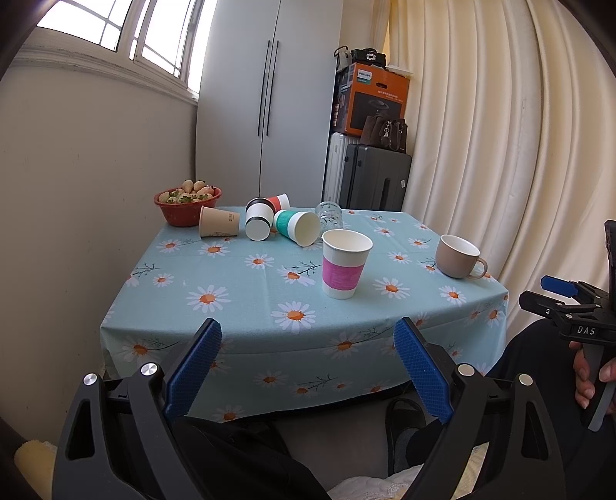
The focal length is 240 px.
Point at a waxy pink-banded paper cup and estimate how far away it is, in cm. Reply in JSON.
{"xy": [344, 265], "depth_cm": 32.3}
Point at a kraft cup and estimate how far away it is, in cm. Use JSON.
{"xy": [218, 222], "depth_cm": 47.2}
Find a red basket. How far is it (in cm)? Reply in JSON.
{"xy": [184, 209], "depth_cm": 48.4}
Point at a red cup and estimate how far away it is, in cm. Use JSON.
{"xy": [280, 200], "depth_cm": 57.7}
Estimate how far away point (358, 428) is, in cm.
50.9
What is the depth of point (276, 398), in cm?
36.4
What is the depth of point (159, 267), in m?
0.371
